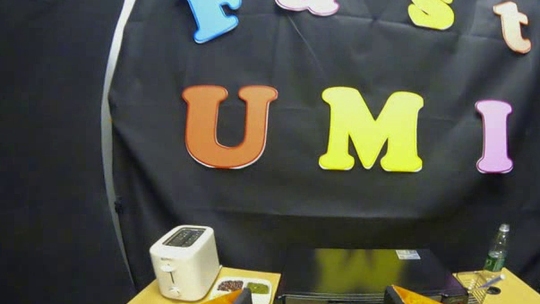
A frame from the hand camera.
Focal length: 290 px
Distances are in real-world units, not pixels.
Query: Any idea how far pixel 252,269 is from pixel 338,181? Answer in a sentence.
Result: The distance of pixel 252,269 from pixel 338,181 is about 46.8 centimeters.
Query: Camera-wise, pixel 454,187 or pixel 180,87, which is closer? Answer in a sentence.
Result: Of pixel 454,187 and pixel 180,87, the camera is closer to pixel 454,187.
Query: How far away from the viewer does pixel 395,170 sit? Answer in a sentence.
Result: The camera depth at pixel 395,170 is 90.3 centimeters.
